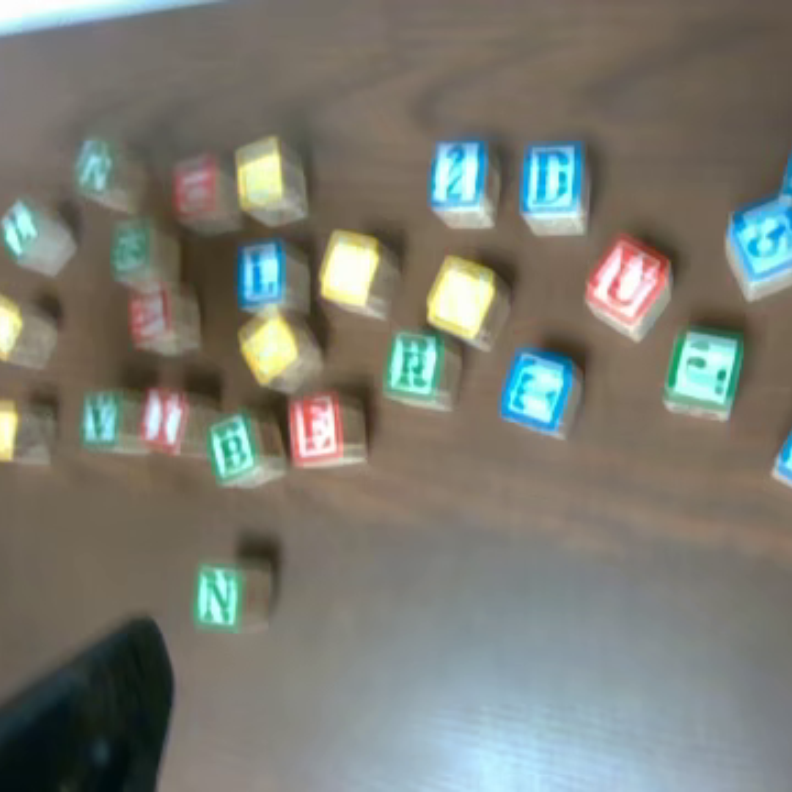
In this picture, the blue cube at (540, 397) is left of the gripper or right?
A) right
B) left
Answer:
A
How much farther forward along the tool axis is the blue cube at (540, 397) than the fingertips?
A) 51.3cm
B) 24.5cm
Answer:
B
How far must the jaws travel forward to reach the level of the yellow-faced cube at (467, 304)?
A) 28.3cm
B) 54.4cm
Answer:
A
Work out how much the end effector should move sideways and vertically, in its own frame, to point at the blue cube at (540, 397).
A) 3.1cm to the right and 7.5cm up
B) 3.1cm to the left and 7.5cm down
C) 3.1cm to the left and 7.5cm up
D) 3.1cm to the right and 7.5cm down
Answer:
D
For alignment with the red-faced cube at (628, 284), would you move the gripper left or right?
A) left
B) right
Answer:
B
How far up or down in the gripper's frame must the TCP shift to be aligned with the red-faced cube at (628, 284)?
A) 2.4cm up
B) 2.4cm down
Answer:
B
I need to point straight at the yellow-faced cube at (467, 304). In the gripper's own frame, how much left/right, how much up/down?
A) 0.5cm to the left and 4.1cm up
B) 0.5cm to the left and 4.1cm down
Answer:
B
